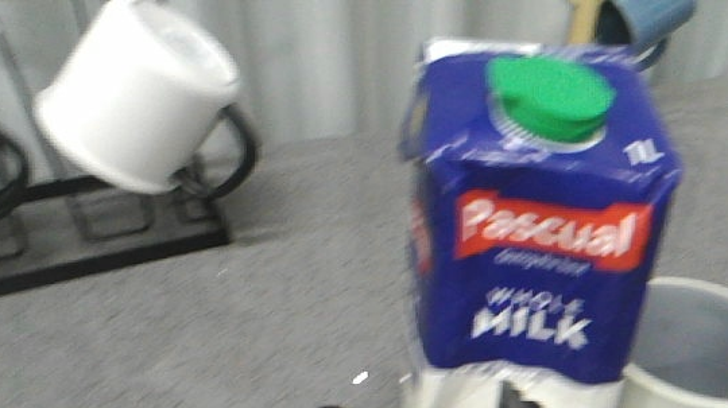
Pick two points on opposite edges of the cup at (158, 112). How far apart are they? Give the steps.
Actual size ≈ 10.8 cm
Edge pixels: (108, 181), (214, 38)
Size in pixels = √((214 − 108)² + (181 − 38)²) = 178 px
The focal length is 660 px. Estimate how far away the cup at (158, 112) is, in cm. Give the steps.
Distance from the camera = focal length × actual size / size in pixels = 660 × 10.8 / 178 = 40.0 cm
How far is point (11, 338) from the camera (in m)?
0.386
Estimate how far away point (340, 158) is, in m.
0.601
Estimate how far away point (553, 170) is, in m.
0.174
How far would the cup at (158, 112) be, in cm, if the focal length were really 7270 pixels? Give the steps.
Distance from the camera = focal length × actual size / size in pixels = 7270 × 10.8 / 178 = 441.1 cm
